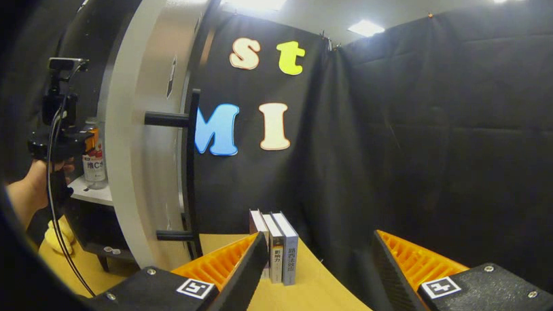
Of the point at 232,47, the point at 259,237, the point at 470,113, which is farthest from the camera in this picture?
the point at 232,47

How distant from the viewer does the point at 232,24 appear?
109.8 cm

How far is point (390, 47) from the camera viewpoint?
0.831 metres

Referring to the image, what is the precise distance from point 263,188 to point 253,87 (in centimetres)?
60.4

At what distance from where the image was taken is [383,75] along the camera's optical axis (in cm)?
87.5

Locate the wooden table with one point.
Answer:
(306, 309)

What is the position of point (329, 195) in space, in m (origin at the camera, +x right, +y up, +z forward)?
(0.258, -0.232, 1.043)

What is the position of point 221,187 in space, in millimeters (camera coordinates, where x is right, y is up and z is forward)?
(-268, -175, 1010)

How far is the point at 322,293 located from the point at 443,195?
0.552 metres

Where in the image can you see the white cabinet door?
(152, 112)

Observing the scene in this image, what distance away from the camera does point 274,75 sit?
117.1 centimetres

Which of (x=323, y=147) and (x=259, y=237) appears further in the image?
(x=323, y=147)

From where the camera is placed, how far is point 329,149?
3.595ft

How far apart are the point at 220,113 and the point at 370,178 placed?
0.804m

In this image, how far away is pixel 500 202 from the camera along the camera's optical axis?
376 mm

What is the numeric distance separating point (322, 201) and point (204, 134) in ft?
2.255

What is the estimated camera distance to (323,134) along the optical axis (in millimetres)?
1126

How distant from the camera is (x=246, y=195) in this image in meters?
1.052

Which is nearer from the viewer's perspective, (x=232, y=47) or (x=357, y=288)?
(x=357, y=288)
